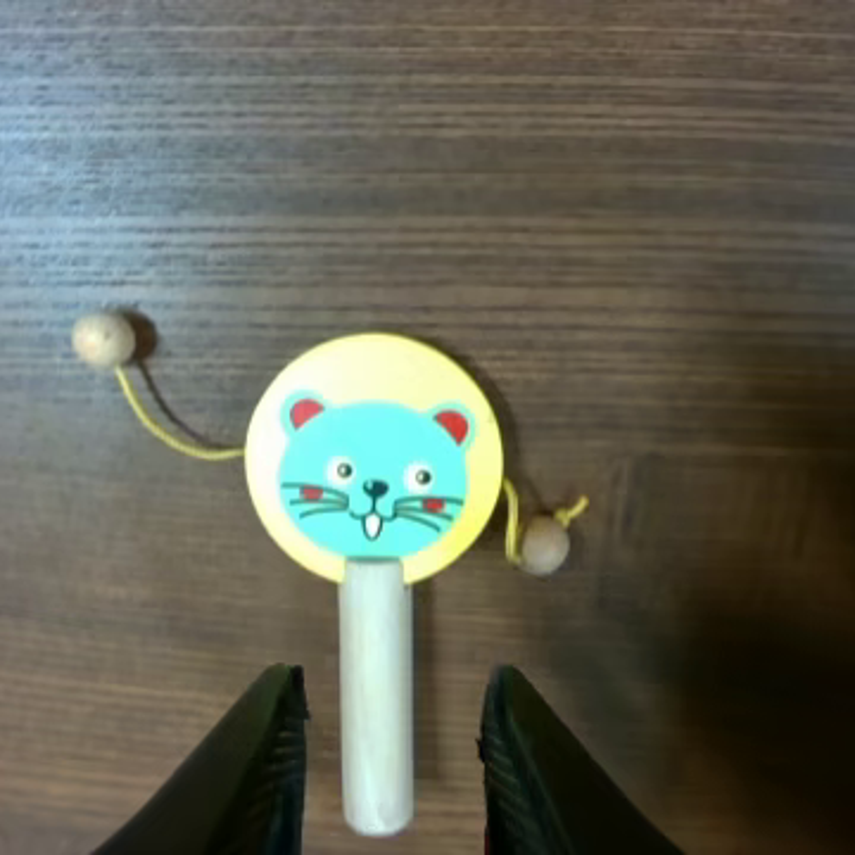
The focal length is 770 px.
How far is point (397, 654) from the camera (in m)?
0.158
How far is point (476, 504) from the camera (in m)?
0.152
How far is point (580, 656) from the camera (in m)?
0.169
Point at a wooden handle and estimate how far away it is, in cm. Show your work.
Position in the image: (376, 594)
Endpoints: (340, 698), (412, 698)
Apparent size = 412 - 340 = 72 px
True size ≈ 1.5 cm
Depth = focal length * true size / apparent size = 770 * 1.5 / 72 = 16.0 cm
